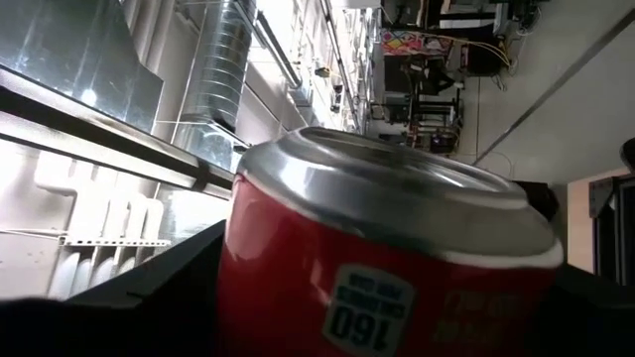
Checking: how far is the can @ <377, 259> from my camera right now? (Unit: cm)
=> Approximately 5.8 cm.
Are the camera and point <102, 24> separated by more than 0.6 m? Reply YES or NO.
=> YES
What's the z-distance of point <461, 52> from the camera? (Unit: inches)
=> 151.2 in or so.
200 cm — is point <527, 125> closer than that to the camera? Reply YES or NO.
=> NO
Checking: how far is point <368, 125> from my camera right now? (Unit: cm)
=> I'd say 549.5 cm.
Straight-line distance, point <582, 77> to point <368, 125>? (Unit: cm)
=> Approximately 340.0 cm.
